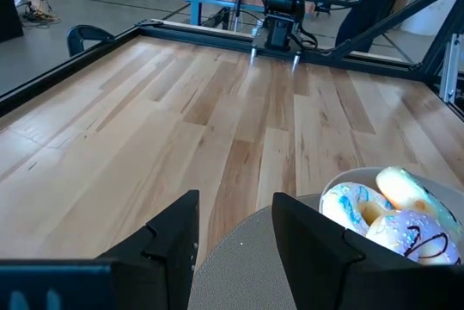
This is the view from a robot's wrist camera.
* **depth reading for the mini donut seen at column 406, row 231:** 196 mm
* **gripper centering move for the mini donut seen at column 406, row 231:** 125 mm right / 61 mm down
